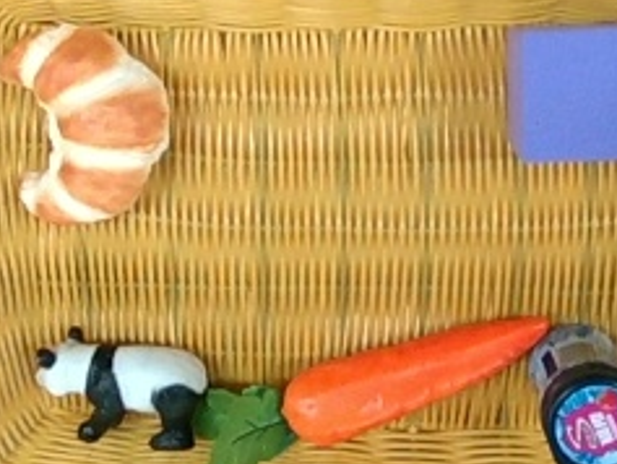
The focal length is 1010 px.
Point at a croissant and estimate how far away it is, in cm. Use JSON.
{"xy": [102, 97], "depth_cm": 48.0}
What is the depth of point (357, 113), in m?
0.526
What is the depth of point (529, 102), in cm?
46.0
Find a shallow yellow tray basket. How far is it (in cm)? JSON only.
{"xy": [339, 202], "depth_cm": 53.4}
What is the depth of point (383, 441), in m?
0.539
